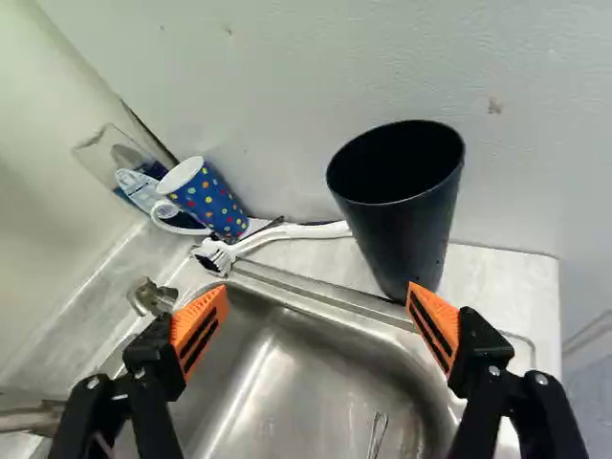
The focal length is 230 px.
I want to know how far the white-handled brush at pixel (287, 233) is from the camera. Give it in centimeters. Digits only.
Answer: 37.3
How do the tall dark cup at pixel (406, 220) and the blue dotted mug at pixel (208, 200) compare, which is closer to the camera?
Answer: tall dark cup
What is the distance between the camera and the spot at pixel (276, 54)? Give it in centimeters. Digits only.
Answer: 19.8
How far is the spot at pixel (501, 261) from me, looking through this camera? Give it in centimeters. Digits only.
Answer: 24.5
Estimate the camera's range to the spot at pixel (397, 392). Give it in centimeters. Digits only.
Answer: 25.3
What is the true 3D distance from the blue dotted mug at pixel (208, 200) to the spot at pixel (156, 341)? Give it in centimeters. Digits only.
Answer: 30.2
